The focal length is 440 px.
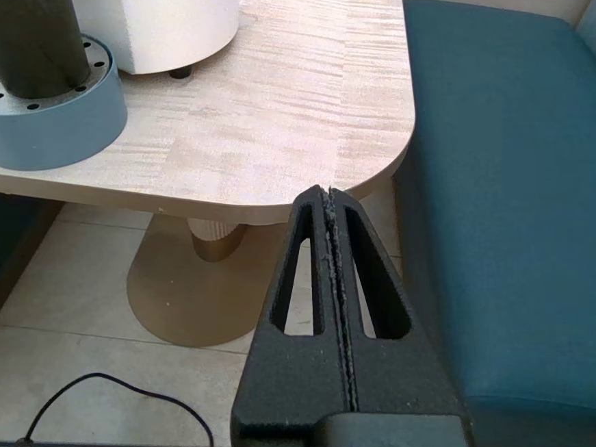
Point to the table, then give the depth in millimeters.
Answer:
(282, 125), 382 millimeters

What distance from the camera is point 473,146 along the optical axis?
0.870m

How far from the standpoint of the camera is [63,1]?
289mm

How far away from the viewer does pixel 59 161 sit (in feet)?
1.070

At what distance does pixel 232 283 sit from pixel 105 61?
789 millimetres

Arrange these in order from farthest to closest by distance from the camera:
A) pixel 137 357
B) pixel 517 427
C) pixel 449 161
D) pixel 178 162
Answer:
pixel 137 357, pixel 449 161, pixel 517 427, pixel 178 162

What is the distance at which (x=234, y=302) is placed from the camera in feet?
3.438

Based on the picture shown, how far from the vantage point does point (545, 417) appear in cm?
58.7

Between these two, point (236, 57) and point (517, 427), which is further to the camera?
point (517, 427)

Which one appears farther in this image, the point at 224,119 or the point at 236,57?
the point at 236,57

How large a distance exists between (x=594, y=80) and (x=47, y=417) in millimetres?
1412

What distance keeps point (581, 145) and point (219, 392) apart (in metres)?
0.889

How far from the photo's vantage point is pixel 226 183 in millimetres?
330

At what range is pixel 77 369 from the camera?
93.7 cm

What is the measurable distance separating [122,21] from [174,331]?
30.24 inches

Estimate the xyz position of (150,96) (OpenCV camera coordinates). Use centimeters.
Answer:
(-13.2, -11.4, 39.5)

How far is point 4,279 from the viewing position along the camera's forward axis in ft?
3.272

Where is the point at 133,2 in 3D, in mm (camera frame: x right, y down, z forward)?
(-131, -177, 351)
